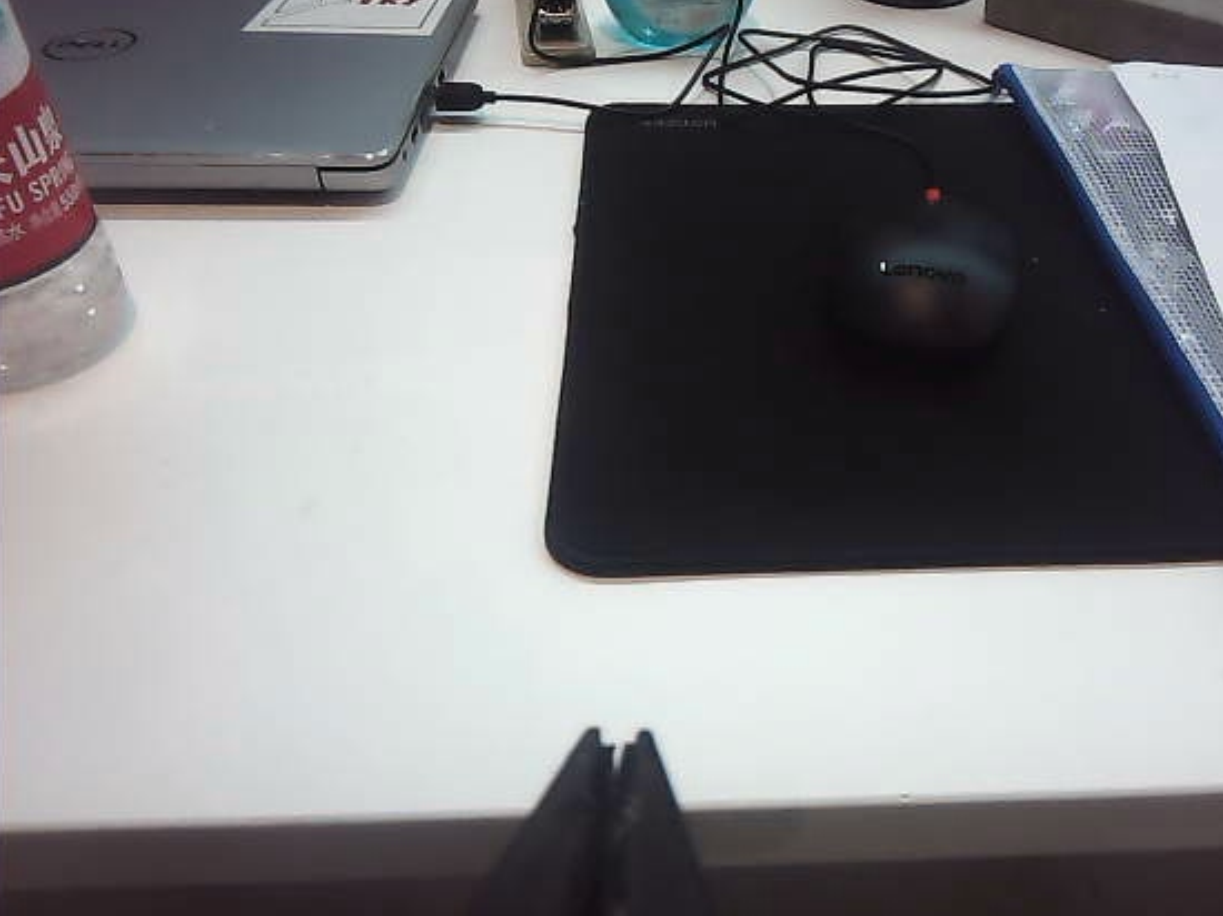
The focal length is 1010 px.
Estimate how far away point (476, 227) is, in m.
0.397
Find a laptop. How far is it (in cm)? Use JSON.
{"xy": [196, 81], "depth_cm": 44.7}
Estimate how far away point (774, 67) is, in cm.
53.2
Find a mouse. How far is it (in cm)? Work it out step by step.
Location: (921, 281)
Edge pixels: (845, 244), (1012, 300)
Size in pixels = √((1012 - 845)² + (300 - 244)²) = 176 px
Real size ≈ 5.7 cm
Depth = focal length × real size / size in pixels = 1010 × 5.7 / 176 = 32.7 cm
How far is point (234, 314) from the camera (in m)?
0.346
